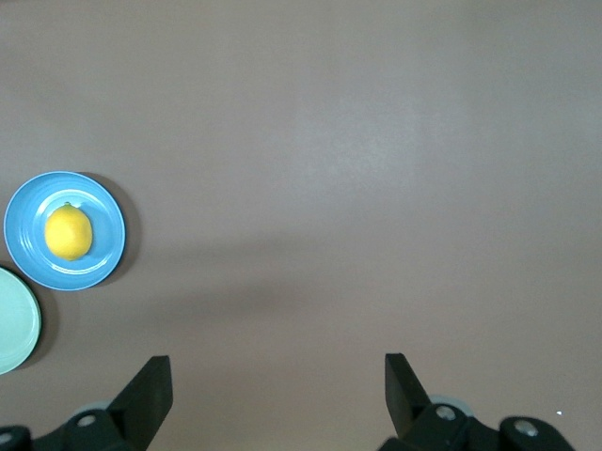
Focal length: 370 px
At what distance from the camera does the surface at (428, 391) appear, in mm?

I'd estimate 640 millimetres.

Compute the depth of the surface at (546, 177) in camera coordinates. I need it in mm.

It's 600 millimetres away.

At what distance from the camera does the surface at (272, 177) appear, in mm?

Roughly 603 millimetres.

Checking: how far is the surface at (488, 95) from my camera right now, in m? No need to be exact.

I'd estimate 0.59 metres.

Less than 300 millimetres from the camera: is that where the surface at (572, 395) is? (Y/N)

N

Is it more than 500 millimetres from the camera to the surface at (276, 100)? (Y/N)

Y

